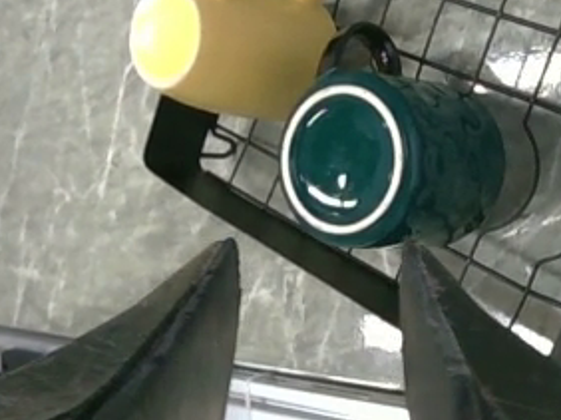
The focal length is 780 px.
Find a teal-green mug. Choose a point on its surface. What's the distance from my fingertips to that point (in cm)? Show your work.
Where the fingertips would meet: at (316, 262), depth ≈ 14.9 cm
Teal-green mug: at (392, 160), depth ≈ 34.5 cm
Forward = object depth - fingertip depth = 34.5 - 14.9 = 19.6 cm
Right of the fingertips ≈ 2.7 cm
Down from the fingertips ≈ -2.1 cm
Total distance = √(forward² + right² + down²) = √(19.6² + 2.7² + (-2.1)²) = 19.9 cm
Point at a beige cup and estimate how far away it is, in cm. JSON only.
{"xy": [229, 44], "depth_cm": 40.8}
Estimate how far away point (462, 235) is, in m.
0.411
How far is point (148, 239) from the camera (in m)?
0.611
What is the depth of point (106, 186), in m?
0.643
